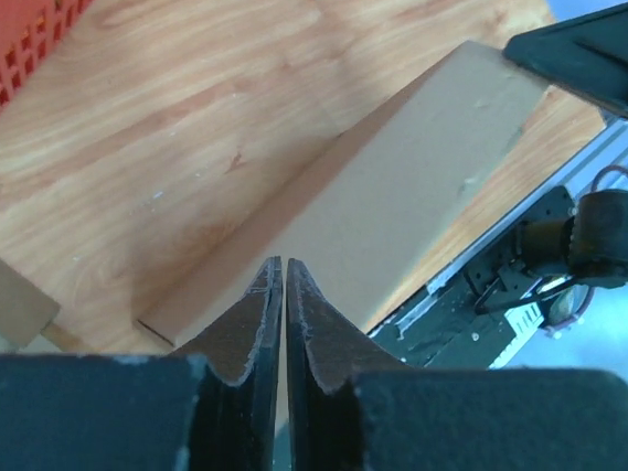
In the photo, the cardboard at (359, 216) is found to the right of the gripper.
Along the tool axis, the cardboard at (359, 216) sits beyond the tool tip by 2.8 in.
